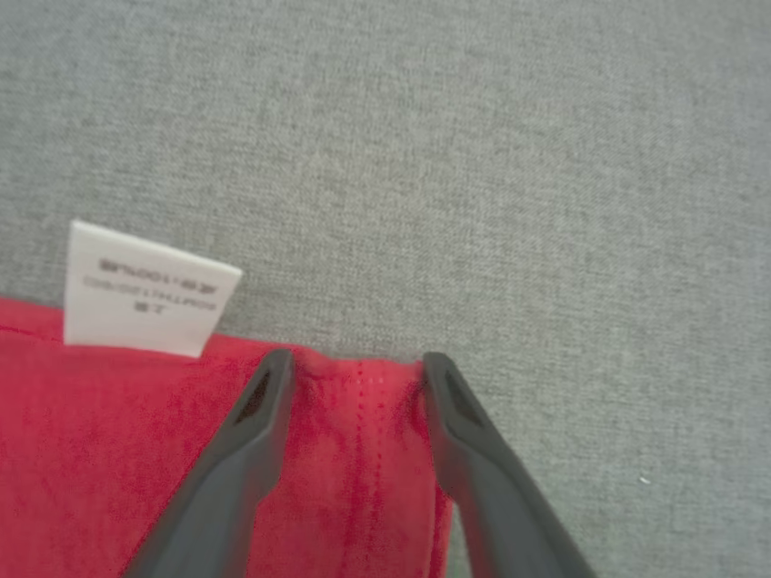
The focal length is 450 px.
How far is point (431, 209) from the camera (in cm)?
12.0
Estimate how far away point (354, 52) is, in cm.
12.8
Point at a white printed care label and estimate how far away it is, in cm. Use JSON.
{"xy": [148, 292], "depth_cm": 8.1}
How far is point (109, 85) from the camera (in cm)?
11.3
